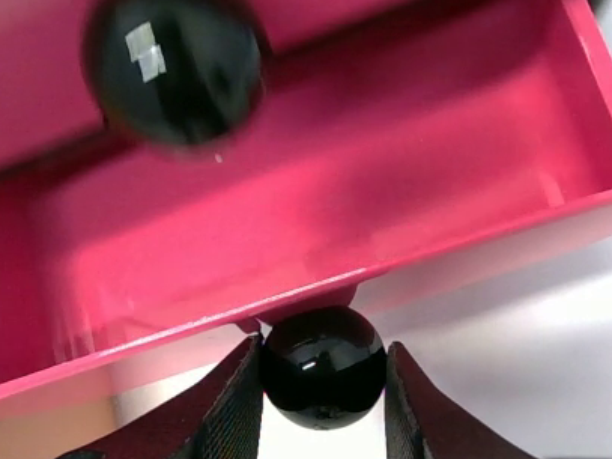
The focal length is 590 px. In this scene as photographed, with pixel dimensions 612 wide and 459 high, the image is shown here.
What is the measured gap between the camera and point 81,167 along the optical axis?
0.182 metres

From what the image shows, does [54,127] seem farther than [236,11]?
Yes

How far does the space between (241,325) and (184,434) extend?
0.056m

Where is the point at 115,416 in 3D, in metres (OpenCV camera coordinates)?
(-0.080, 0.078, 0.246)

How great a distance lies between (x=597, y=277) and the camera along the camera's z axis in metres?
0.217

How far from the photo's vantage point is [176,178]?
179 millimetres

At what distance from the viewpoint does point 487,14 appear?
0.156 metres

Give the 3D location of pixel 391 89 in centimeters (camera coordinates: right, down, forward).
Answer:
(2.4, -3.9, 16.6)

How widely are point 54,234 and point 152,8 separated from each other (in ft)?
0.365

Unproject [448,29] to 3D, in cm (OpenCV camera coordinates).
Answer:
(3.9, -5.4, 16.1)

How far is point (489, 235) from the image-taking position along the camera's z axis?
0.121m

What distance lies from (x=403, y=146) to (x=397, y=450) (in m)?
0.090

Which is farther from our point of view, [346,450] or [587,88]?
[346,450]

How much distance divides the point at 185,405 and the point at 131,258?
9.0cm

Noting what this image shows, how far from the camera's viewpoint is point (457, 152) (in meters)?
0.162

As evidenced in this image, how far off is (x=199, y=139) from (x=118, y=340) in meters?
0.100

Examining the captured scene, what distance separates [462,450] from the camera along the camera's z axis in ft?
0.250

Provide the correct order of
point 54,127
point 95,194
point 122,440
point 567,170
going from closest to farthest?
point 122,440
point 54,127
point 567,170
point 95,194

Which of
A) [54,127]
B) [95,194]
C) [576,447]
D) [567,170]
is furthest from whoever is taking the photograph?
[576,447]

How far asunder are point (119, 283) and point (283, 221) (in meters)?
0.053

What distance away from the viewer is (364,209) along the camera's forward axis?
6.55 inches

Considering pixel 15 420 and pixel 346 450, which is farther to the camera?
pixel 346 450

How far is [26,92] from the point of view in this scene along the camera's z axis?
0.113 m
